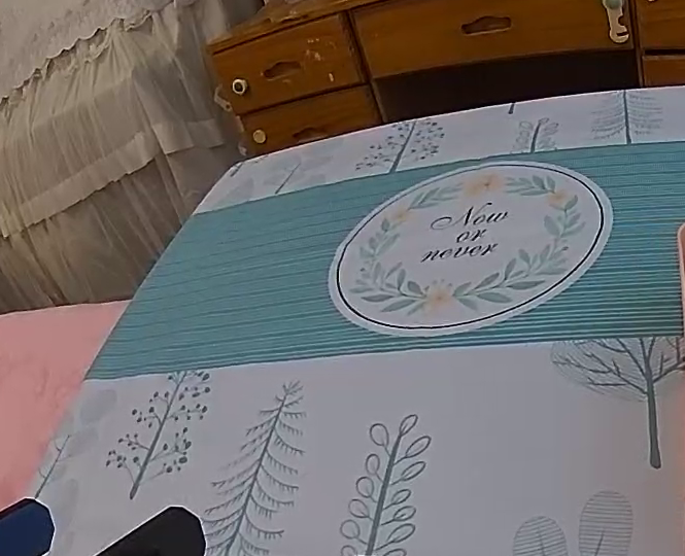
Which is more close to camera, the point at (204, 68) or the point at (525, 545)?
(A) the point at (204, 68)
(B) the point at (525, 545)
(B) the point at (525, 545)
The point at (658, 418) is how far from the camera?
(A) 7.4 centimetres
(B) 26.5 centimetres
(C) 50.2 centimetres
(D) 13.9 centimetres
(B) 26.5 centimetres
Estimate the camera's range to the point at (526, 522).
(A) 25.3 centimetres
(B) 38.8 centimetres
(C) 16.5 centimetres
(A) 25.3 centimetres
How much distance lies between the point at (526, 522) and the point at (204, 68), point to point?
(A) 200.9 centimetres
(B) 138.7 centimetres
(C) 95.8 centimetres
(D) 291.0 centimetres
(B) 138.7 centimetres
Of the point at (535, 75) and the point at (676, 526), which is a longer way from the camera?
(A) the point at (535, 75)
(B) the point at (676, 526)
(A) the point at (535, 75)
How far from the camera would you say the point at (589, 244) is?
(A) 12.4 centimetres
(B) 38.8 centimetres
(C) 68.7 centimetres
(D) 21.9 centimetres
(B) 38.8 centimetres
